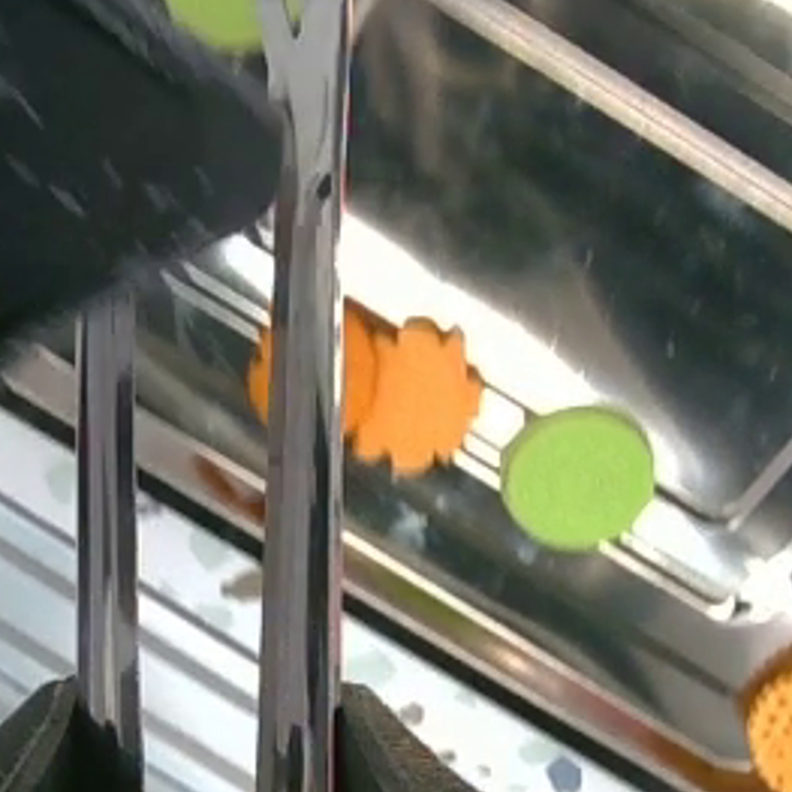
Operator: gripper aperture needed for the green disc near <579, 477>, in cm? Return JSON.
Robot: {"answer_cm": 4.4}
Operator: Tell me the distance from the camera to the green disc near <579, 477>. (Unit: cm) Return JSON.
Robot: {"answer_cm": 35.7}
